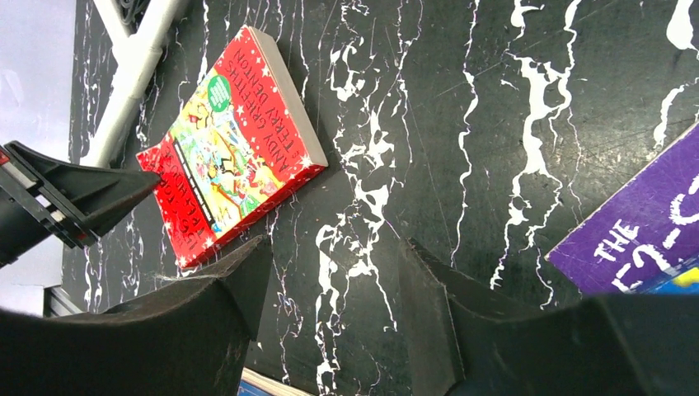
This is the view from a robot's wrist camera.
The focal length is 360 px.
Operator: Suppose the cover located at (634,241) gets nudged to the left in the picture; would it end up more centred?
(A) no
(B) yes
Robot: (B) yes
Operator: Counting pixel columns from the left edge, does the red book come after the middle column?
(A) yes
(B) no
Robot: (B) no
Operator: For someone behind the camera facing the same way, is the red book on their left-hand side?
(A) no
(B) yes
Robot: (B) yes
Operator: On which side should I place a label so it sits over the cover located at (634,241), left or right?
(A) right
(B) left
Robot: (A) right
